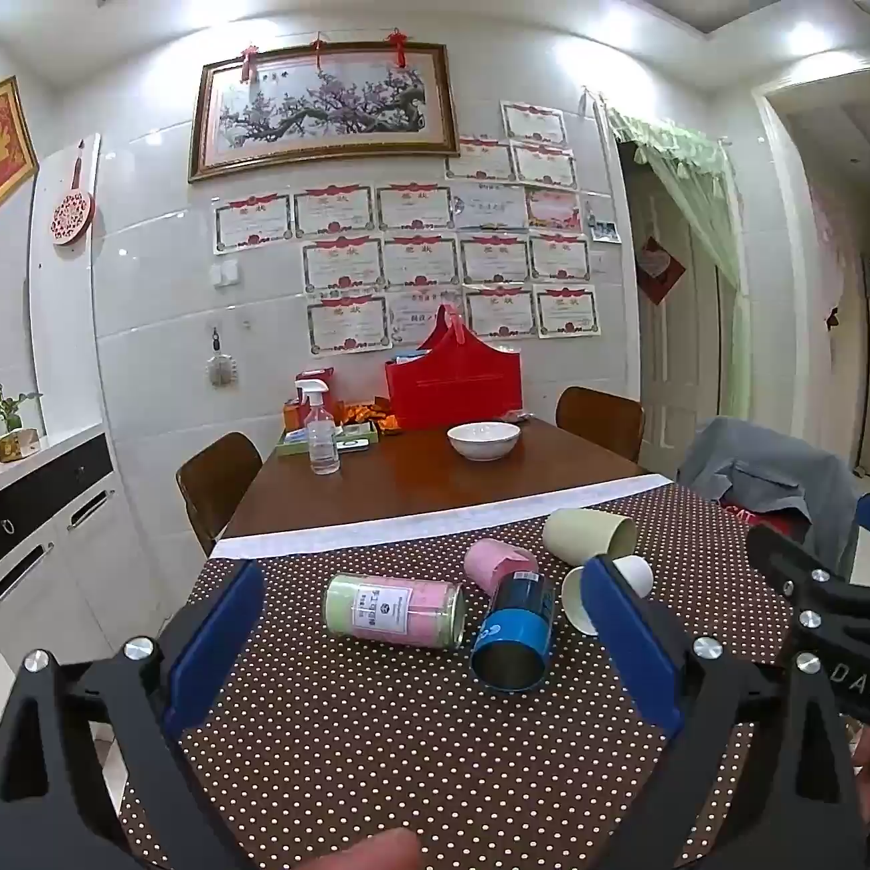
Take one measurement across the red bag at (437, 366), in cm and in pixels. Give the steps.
Physical size ≈ 43.8 cm
Edge pixels: (384, 374), (520, 354)
Apparent size = √((520 − 384)² + (374 − 354)²) = 137 px
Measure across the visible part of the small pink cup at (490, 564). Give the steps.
Physical size ≈ 7.0 cm
Edge pixels: (468, 578), (520, 547)
Apparent size = √((520 − 468)² + (578 − 547)²) = 61 px
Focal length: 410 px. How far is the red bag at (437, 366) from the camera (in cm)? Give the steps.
Distance from the camera = focal length × physical size ÷ apparent size = 410 × 43.8 ÷ 137 = 131.1 cm
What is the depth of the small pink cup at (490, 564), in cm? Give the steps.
Distance from the camera = focal length × physical size ÷ apparent size = 410 × 7.0 ÷ 61 = 47.0 cm
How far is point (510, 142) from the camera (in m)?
1.260
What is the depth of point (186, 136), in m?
1.017
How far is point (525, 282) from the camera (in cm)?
142.6
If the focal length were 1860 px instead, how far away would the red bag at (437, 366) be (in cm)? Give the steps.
Distance from the camera = focal length × physical size ÷ apparent size = 1860 × 43.8 ÷ 137 = 594.7 cm
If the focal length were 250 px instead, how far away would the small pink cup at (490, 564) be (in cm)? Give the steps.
Distance from the camera = focal length × physical size ÷ apparent size = 250 × 7.0 ÷ 61 = 28.7 cm
